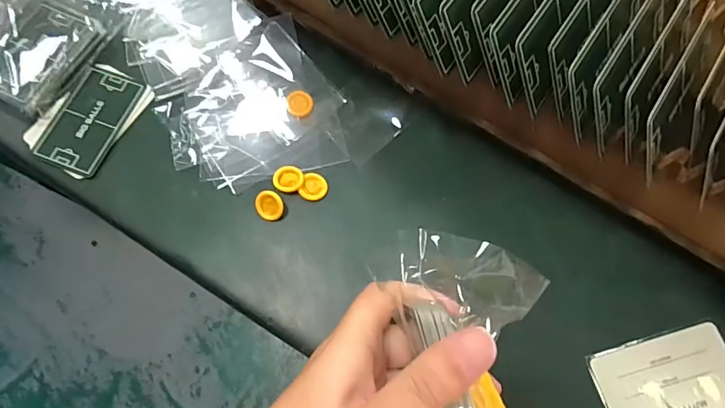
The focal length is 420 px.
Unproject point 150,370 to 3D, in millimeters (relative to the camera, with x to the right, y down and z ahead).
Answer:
(-481, 377, 960)

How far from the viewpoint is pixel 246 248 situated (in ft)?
0.955

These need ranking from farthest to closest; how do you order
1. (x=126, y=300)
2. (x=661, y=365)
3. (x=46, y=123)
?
(x=126, y=300), (x=46, y=123), (x=661, y=365)

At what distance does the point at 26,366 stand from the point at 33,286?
0.616 ft

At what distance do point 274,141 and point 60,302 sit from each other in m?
1.030

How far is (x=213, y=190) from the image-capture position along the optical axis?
30.3cm

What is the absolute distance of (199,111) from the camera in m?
0.314

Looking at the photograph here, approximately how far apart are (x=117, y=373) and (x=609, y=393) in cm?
105.0

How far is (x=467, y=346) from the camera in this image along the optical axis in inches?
6.07

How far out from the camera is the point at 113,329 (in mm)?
994

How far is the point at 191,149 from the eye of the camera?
30.7 centimetres

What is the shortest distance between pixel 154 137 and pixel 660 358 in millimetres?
370

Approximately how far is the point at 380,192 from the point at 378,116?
59 mm

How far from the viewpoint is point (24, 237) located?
1066 mm

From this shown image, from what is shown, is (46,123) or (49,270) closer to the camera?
(46,123)

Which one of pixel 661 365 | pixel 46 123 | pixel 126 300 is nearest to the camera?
pixel 661 365

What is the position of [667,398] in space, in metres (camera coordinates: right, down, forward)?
(0.183, 0.117, 0.255)

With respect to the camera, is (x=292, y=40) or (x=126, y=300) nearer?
(x=292, y=40)

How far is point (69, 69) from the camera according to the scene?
32.8 cm

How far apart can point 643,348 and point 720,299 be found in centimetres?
6.2

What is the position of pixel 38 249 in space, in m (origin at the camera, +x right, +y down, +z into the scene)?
(-0.815, 0.115, 1.068)

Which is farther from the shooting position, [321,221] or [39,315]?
[39,315]

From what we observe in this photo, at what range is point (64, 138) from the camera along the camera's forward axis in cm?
31.7
